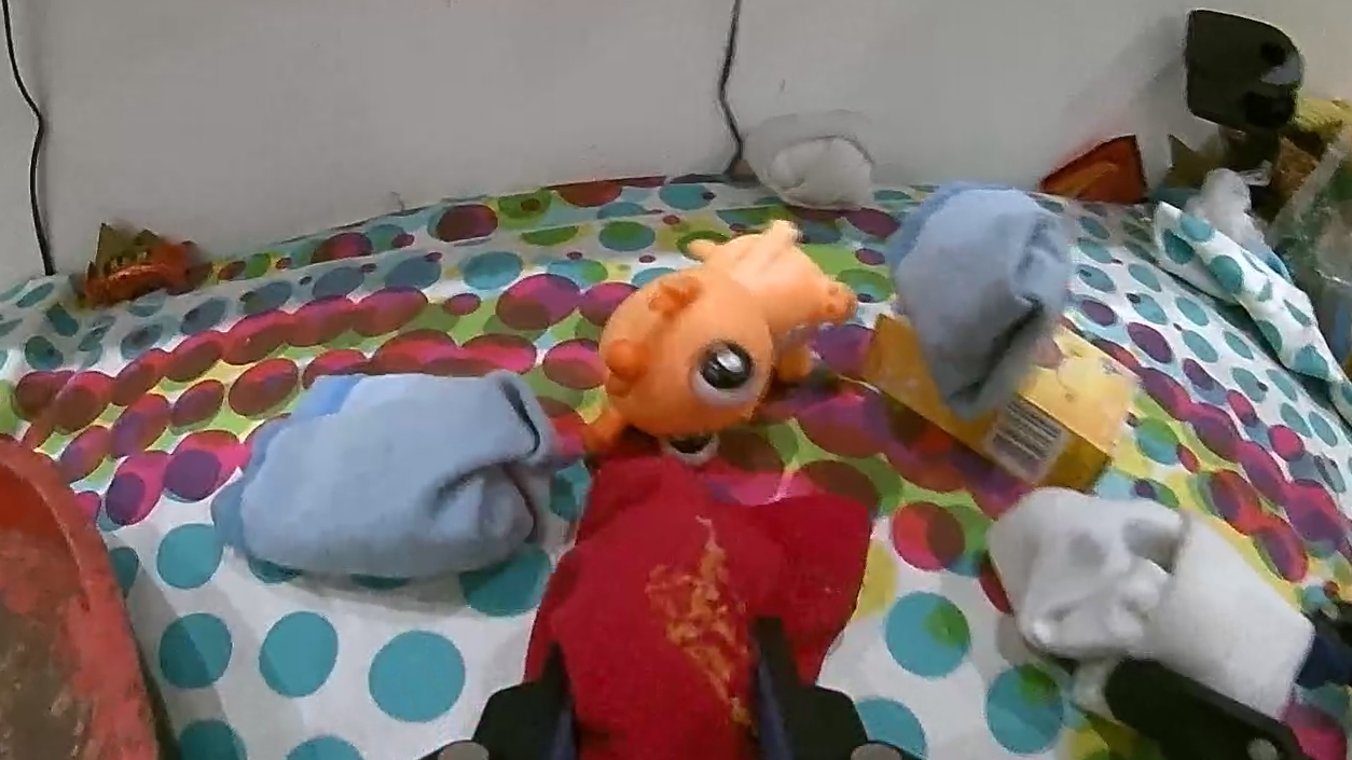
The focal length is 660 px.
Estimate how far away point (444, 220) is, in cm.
27.8
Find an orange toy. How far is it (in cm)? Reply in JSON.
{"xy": [687, 350], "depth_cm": 15.9}
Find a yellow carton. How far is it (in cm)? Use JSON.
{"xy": [1058, 428], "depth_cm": 16.9}
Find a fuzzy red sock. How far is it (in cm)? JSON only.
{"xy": [651, 608], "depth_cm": 10.0}
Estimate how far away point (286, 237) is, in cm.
28.1
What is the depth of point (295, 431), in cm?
15.6
